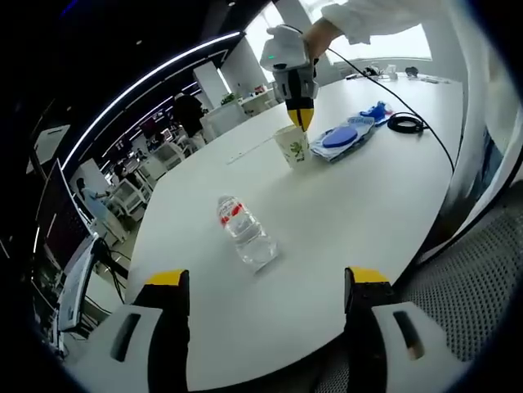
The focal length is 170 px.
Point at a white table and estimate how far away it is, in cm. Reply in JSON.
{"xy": [343, 205], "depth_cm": 25.0}
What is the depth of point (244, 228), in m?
0.232
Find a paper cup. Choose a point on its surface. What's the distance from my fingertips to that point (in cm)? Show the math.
Where the fingertips would meet: at (263, 261), depth ≈ 12.4 cm
Paper cup: at (294, 146), depth ≈ 32.2 cm
Ahead = object depth − fingertip depth = 32.2 − 12.4 = 19.8 cm
Right of the fingertips ≈ 5.6 cm
Down from the fingertips ≈ -14.4 cm
Distance = √(ahead² + right² + down²) = √(19.8² + 5.6² + (-14.4)²) = 25.1 cm
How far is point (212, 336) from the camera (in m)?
0.163
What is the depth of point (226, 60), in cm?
471.8
